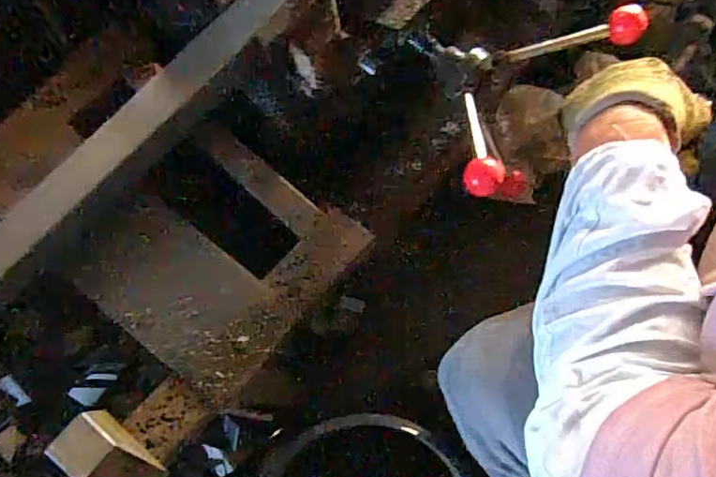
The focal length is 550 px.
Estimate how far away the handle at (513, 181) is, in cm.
52.4
